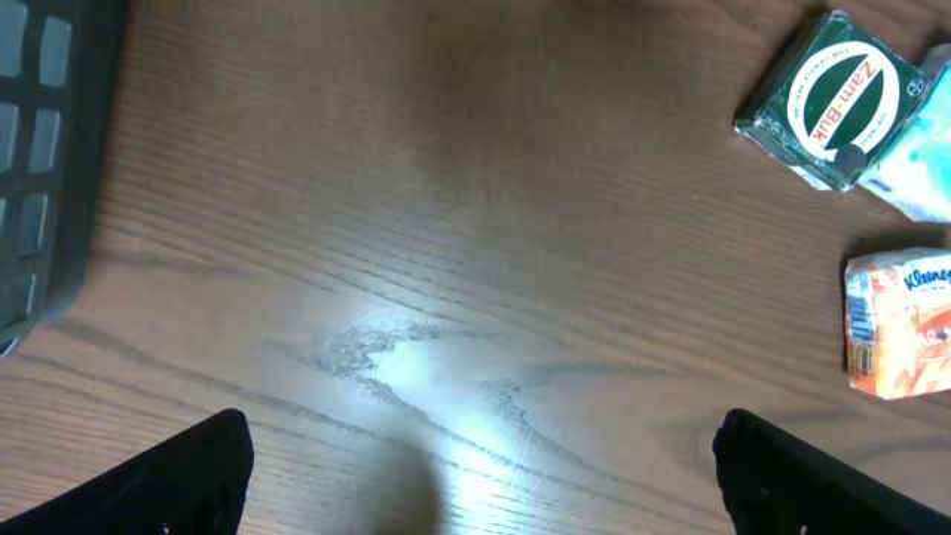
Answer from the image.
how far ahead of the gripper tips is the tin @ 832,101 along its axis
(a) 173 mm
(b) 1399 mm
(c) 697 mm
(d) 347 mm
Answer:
a
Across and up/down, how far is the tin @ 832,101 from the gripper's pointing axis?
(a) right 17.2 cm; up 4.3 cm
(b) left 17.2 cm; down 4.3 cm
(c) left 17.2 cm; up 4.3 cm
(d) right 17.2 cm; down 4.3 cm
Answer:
a
